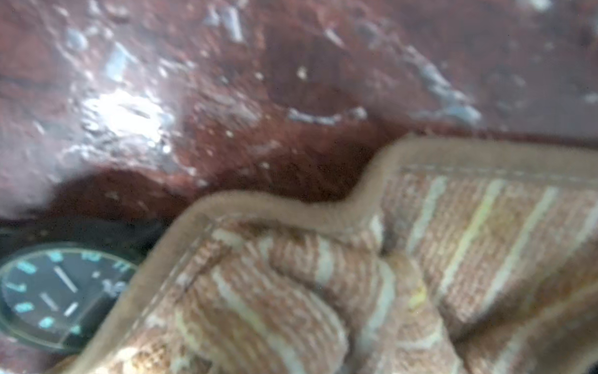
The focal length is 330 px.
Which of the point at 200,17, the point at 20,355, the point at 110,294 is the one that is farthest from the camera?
the point at 20,355

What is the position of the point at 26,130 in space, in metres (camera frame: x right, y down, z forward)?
(-0.060, -0.011, 0.064)

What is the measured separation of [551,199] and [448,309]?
3.4cm

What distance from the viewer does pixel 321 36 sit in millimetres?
62

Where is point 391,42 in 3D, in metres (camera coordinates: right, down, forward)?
(0.017, -0.025, 0.064)

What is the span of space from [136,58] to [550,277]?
105 millimetres

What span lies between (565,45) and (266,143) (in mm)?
58

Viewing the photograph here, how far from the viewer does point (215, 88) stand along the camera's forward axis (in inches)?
2.53

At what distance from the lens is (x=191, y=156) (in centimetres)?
7.2

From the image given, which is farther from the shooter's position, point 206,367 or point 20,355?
point 20,355

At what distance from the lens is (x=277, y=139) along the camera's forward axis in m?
0.07

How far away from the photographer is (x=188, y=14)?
2.22 inches

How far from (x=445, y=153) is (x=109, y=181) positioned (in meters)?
0.07

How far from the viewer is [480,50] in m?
0.07

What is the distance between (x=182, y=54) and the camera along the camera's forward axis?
60mm

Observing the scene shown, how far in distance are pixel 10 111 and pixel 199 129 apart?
0.132 feet

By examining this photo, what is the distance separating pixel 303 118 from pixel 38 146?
5.9 centimetres

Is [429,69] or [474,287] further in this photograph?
[474,287]

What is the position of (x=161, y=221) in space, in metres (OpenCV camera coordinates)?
(-0.035, 0.008, 0.081)

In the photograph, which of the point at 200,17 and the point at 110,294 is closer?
the point at 200,17

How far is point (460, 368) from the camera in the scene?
0.329 ft

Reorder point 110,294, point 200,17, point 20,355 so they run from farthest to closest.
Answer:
point 20,355
point 110,294
point 200,17

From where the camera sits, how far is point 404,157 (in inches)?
2.94
